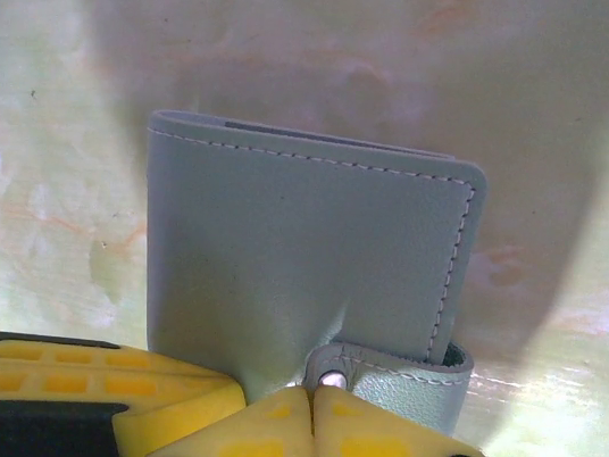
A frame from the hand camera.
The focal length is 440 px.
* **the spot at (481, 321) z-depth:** 10.3 centimeters.
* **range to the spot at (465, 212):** 8.3 centimeters.
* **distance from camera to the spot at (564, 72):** 8.6 centimeters.
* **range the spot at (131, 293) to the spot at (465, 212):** 10.2 centimeters.
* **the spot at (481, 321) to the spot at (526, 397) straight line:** 2.2 centimeters.
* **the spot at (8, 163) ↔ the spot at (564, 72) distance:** 15.6 centimeters.
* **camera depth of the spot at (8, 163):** 14.1 centimeters.
